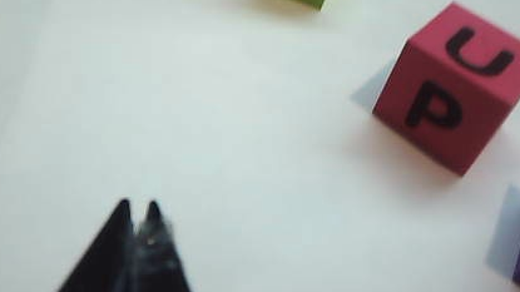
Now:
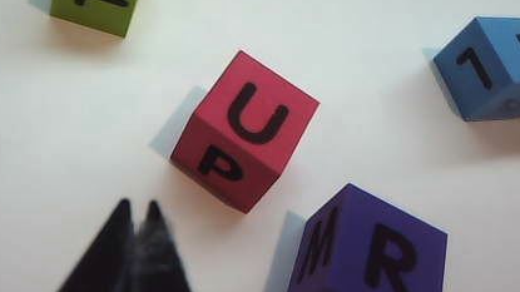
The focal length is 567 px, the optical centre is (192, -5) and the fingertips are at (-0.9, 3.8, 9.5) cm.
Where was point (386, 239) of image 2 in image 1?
out of view
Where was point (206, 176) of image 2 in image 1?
[414, 129]
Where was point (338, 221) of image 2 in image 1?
out of view
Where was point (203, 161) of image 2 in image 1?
[413, 107]
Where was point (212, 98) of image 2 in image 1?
[427, 32]
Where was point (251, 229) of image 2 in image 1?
[467, 193]
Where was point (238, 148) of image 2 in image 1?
[461, 79]
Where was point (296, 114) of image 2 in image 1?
out of view
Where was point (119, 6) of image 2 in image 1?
out of view
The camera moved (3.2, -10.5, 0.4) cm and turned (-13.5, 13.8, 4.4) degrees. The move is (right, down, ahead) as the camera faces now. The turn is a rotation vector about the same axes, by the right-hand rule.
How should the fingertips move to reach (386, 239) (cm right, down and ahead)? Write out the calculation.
Match in image 1: out of view, so can't triangulate
Estimated depth ≈ 25.6 cm
Right of the camera = (x − centre x) × depth / focal length = (386 − 192) × 25.6 / 567 = 8.8 cm
Down from the camera = (y − centre y) × depth / focal length = (239 − (-5)) × 25.6 / 567 = 11.0 cm
From the fingertips = (right, down, depth) − fingertips = (8.8, 11.0, 25.6) − (-0.9, 3.8, 9.5) = (9.7, 7.2, 16.1) cm
Between the fingers? no
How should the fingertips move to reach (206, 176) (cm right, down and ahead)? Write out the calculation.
Match in image 1: (414, 129)
Lens distortion: small
With the camera's turn undone = (414, 129) rotated by (13.5, -13.8, -4.4) degrees = (268, -22)
Shift in y = -22 − 176 = -198 px
Pixels from centre = -22 − (-5) = -17 px
Depth = (focal length × move down − pixels from centre × move ahead) / shift = (567 × (-10.5) − (-17) × 0.4) / (-198) = (-5953.5 − (-6.8)) / (-198) = -5946.7 / (-198) = 30.0 cm
Right of the camera = (x − centre x) × depth / focal length = (206 − 192) × 30.0 / 567 = 0.7 cm
Down from the camera = (y − centre y) × depth / focal length = (176 − (-5)) × 30.0 / 567 = 9.6 cm
From the fingertips = (right, down, depth) − fingertips = (0.7, 9.6, 30.0) − (-0.9, 3.8, 9.5) = (1.6, 5.8, 20.5) cm
Between the fingers? no
